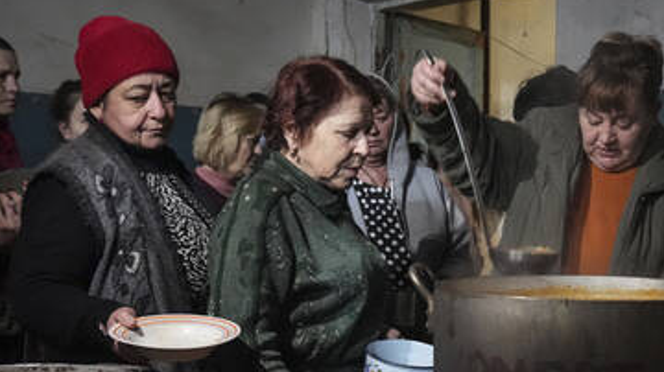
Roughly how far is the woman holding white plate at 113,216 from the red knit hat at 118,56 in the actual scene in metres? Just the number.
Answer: 0.38
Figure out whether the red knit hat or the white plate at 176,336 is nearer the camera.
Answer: white plate
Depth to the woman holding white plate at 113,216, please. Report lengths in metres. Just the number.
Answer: 2.10
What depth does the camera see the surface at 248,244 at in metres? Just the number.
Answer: 2.07
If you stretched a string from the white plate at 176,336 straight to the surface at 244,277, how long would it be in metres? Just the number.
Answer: 0.35
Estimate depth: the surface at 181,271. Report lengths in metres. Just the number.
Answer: 2.23
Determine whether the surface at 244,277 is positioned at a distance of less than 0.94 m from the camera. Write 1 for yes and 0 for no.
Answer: 0
